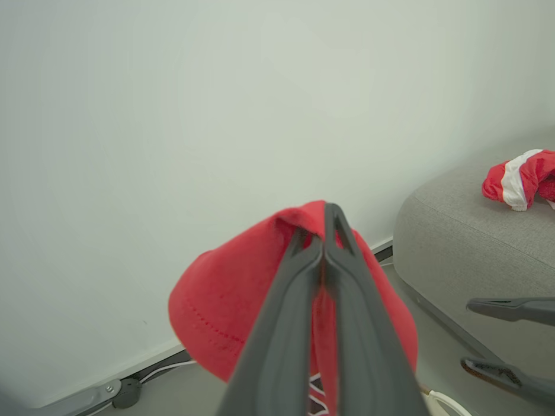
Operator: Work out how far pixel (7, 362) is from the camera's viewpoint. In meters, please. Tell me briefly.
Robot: Around 0.532 m.
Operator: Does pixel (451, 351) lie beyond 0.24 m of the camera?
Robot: Yes.
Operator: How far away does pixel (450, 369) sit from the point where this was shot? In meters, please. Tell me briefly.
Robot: I'd estimate 0.543 m.
